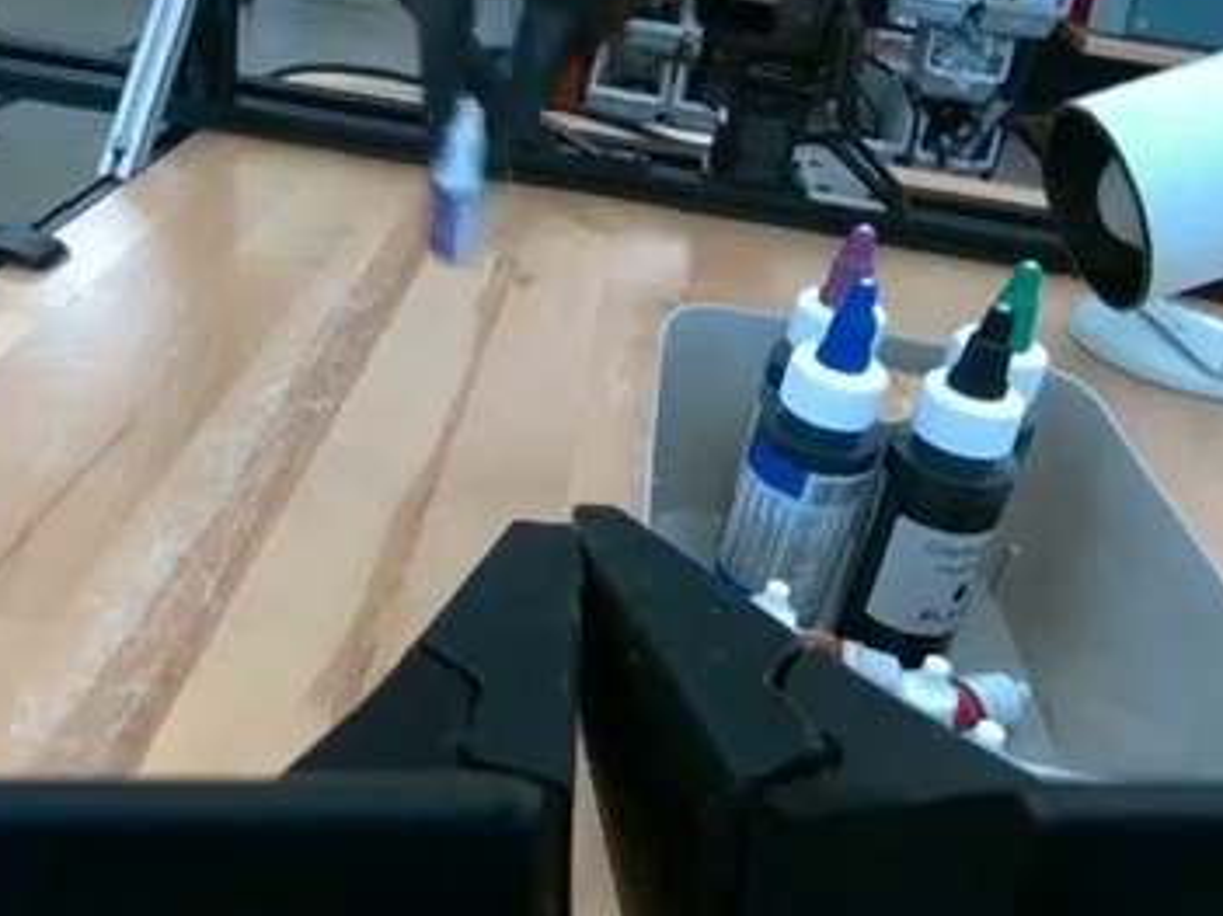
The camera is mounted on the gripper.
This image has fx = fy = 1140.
What gripper opening do I need for the bottle seen at (949, 464)? Tell me briefly.
Answer: Measured across, the bottle seen at (949, 464) comes to 3.3 centimetres.
Looking at this photo, what's the depth of the pale grey tray seen at (1109, 621)? Tell me briefly.
Answer: Measured from the camera, the pale grey tray seen at (1109, 621) is 31.7 centimetres away.
Give me a length estimate for the bottle seen at (949, 464). Tell me briefly.
Answer: The actual length of the bottle seen at (949, 464) is close to 10.5 centimetres.
